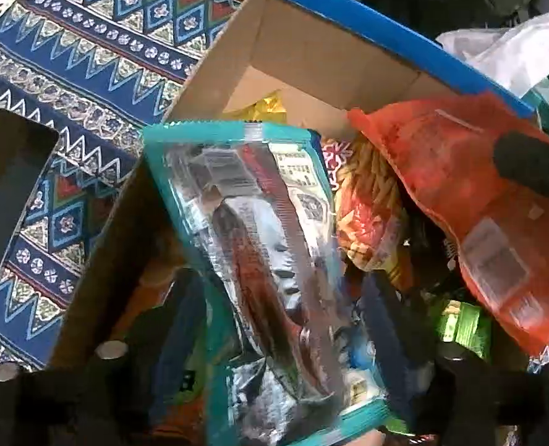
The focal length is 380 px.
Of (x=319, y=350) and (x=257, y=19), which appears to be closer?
(x=319, y=350)

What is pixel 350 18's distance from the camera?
9.06 inches

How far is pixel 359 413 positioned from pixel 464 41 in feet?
1.670

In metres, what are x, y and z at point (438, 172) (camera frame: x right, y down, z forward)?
(0.076, -0.022, 0.162)

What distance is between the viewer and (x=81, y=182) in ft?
0.881

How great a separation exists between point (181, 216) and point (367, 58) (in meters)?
0.199

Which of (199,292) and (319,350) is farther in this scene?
(319,350)

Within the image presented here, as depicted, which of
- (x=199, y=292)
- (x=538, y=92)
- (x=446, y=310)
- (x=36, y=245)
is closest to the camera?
(x=199, y=292)

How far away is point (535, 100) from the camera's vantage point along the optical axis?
407 mm

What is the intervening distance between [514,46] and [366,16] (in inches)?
12.99

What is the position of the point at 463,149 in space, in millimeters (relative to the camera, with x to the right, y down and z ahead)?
(88, -32, 158)

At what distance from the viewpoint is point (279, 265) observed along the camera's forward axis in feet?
0.495

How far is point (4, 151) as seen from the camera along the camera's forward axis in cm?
25.0

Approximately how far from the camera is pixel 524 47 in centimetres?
39.5

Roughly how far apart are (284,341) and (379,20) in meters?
0.210

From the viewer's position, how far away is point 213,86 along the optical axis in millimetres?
228

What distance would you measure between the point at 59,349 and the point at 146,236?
0.084m

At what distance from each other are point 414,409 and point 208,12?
0.354 metres

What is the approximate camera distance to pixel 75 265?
0.830 ft

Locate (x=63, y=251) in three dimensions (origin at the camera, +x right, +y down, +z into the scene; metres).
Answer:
(-0.157, 0.025, 0.252)

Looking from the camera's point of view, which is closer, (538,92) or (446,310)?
(446,310)

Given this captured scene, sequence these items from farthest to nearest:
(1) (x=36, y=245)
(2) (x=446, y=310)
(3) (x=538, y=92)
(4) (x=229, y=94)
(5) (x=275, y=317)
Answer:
(3) (x=538, y=92)
(4) (x=229, y=94)
(1) (x=36, y=245)
(2) (x=446, y=310)
(5) (x=275, y=317)

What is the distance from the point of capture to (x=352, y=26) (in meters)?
0.237
